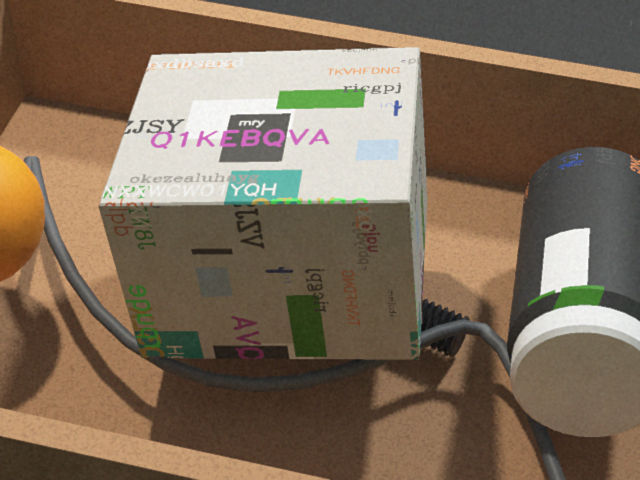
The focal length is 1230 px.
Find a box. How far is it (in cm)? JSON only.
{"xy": [273, 205], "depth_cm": 43.9}
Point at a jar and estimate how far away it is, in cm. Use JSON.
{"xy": [579, 295], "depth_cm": 46.2}
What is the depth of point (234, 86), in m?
0.494
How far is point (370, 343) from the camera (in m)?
0.482
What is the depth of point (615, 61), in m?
0.698
